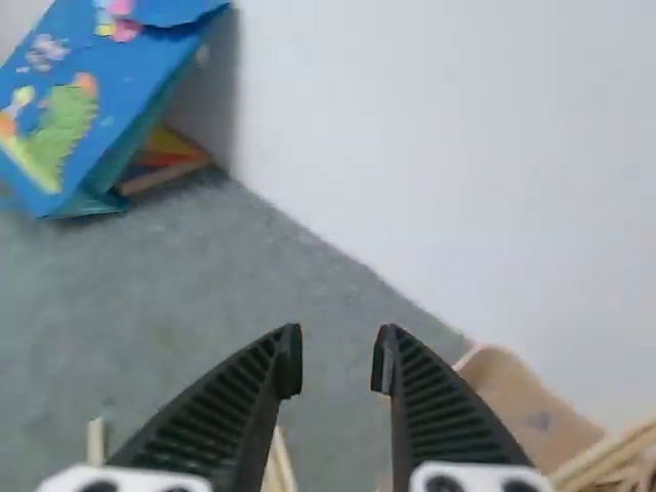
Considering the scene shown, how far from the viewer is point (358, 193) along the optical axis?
44.0 cm

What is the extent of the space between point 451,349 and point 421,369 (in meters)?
0.318

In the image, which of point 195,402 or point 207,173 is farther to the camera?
point 207,173

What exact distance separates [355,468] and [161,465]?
0.274 meters

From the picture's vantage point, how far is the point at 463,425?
88 mm

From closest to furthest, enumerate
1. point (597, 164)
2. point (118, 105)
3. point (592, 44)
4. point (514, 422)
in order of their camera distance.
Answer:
point (514, 422) → point (592, 44) → point (597, 164) → point (118, 105)

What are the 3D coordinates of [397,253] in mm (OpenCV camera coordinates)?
(56, 7, 442)

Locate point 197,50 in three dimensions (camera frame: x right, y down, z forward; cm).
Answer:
(-12.8, -17.7, 41.9)

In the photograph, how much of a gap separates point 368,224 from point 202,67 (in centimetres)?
24.5

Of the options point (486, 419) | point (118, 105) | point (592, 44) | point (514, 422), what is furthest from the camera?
point (118, 105)

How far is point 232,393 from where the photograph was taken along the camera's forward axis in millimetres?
96

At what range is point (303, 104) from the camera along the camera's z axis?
42.9 cm

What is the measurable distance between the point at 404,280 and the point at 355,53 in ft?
0.689

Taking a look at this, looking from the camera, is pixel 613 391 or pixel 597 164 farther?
pixel 613 391

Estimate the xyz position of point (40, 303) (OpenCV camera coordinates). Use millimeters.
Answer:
(-236, 45, 368)

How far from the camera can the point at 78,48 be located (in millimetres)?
435

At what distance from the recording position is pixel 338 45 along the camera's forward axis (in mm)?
376

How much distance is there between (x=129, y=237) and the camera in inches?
17.09

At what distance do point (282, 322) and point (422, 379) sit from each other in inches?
11.90

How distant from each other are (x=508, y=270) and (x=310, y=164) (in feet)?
0.698

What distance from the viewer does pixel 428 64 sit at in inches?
13.26

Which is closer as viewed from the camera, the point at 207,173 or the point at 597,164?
the point at 597,164

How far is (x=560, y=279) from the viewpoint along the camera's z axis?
35.2 cm
